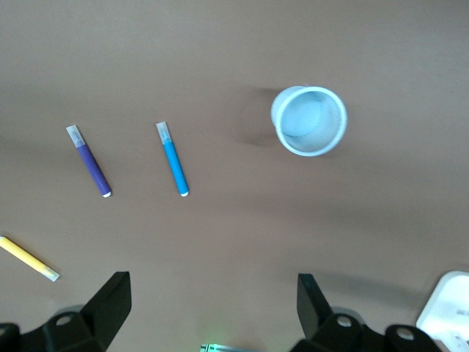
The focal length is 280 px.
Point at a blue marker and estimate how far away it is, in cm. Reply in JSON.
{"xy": [173, 159], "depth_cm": 47.8}
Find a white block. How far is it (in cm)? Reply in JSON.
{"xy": [447, 312], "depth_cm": 57.6}
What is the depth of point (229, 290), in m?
0.58
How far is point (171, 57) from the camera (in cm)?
43.0
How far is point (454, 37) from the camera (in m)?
0.42
